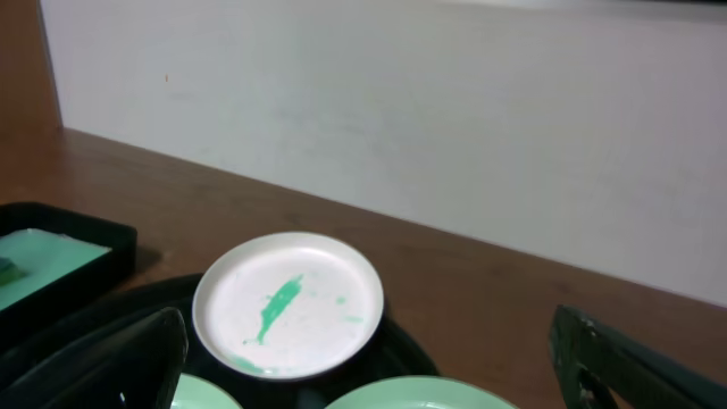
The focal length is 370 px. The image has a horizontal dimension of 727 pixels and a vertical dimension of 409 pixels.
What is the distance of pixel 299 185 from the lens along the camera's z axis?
0.70 metres

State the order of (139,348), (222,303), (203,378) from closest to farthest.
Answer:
(139,348) < (203,378) < (222,303)

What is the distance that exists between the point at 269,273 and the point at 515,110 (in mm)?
408

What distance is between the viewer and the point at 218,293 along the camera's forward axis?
0.37 meters

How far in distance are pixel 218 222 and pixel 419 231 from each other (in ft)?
1.04

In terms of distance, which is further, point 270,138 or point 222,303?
point 270,138

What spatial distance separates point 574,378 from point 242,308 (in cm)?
33.0

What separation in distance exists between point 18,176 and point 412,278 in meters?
0.67

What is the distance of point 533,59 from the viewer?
0.51 m

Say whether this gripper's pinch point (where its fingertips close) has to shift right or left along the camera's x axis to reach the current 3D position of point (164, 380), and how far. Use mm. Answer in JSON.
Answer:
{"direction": "left", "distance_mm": 46}

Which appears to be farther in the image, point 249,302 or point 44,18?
point 44,18

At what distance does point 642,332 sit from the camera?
434mm

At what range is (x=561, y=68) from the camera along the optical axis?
49.9 centimetres

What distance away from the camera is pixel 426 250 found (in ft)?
1.83

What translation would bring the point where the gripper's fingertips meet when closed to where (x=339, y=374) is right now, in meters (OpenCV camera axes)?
(-0.018, 0.114, 0.223)

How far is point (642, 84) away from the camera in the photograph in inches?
18.58

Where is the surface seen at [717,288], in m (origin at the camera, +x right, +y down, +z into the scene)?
(0.495, 0.118, 0.507)

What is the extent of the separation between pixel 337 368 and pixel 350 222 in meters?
0.31

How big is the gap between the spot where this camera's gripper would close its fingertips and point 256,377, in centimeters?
24.8

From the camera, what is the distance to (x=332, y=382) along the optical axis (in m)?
0.31

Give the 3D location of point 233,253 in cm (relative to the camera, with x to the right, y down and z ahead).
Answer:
(-13.9, 5.6, 40.4)

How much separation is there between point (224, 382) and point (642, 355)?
12.08 inches

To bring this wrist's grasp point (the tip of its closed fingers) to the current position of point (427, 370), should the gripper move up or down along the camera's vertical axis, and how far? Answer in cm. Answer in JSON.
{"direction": "down", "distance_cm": 11.2}

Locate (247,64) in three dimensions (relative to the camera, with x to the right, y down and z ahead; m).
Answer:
(-0.206, -0.253, 0.669)

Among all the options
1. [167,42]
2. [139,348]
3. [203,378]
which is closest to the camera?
[139,348]

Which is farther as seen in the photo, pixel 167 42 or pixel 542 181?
pixel 167 42

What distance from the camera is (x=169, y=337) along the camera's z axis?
3.48 inches
